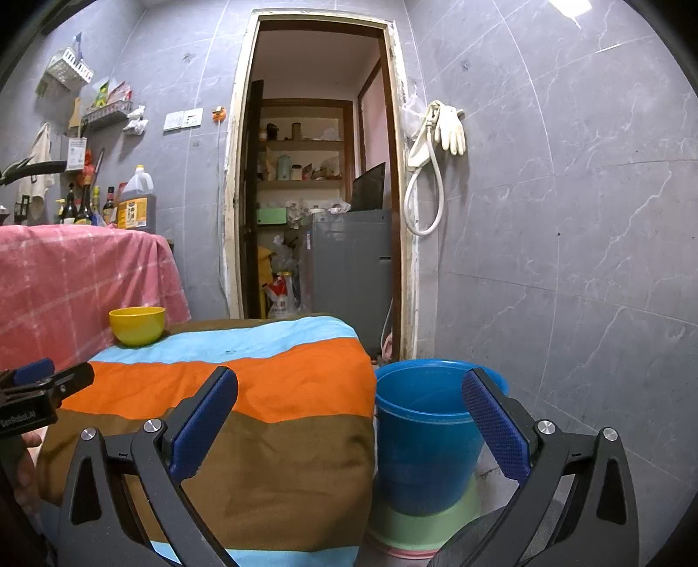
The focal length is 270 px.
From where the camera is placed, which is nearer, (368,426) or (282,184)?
(368,426)

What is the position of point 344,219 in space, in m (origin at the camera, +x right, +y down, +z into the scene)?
(-0.004, -0.369, 1.360)

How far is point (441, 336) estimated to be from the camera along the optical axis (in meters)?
1.08

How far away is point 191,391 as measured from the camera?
266 mm

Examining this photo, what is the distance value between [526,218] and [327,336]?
617 millimetres

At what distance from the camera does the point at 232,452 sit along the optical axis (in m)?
0.19

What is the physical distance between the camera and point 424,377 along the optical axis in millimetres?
573

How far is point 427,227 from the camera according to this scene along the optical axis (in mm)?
1057

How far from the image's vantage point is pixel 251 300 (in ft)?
5.71

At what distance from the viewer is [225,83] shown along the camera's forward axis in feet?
2.57

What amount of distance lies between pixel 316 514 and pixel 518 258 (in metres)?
0.76

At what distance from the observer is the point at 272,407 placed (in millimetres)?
276

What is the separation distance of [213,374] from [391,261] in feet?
4.64

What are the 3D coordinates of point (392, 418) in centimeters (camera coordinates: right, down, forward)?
(7.3, 19.7, 37.5)

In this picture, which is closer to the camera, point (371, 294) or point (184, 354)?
point (184, 354)

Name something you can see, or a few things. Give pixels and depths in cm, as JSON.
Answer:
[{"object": "grey appliance", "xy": [349, 271], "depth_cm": 141.1}, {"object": "open doorway", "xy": [318, 196], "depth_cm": 223.5}, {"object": "blue bucket", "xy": [430, 431], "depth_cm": 33.6}]

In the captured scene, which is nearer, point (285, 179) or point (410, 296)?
point (410, 296)

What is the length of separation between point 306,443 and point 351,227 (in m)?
1.24
